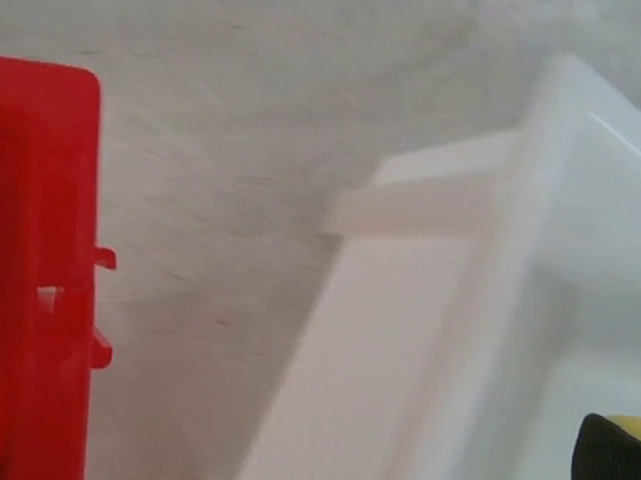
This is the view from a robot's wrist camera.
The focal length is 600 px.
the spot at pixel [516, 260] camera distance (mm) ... 119
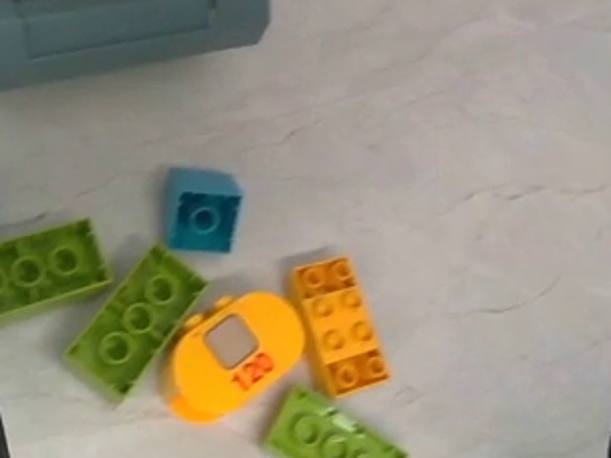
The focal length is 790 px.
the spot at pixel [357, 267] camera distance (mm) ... 420
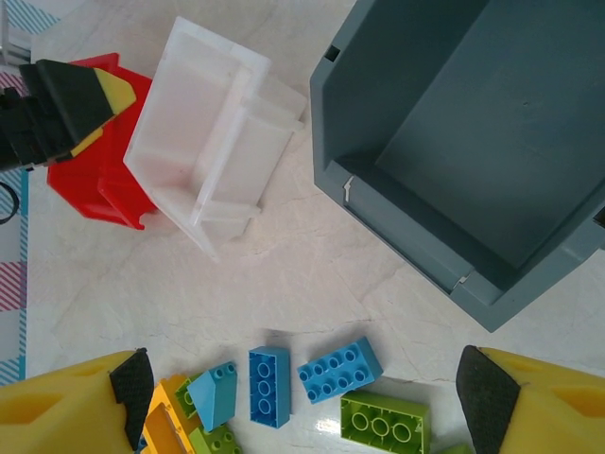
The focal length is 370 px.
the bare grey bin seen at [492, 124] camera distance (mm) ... 252
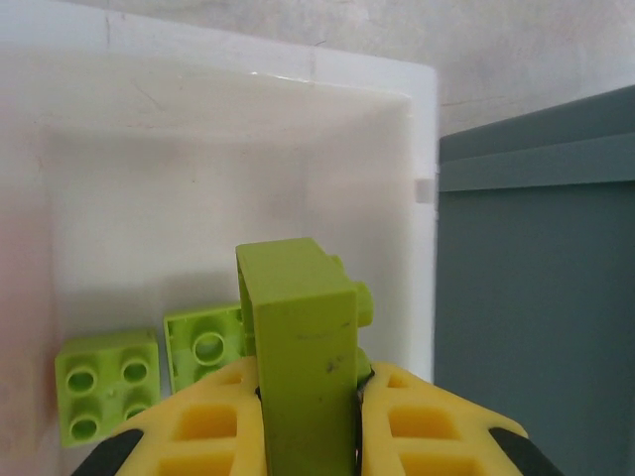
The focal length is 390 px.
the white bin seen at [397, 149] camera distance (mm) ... 114
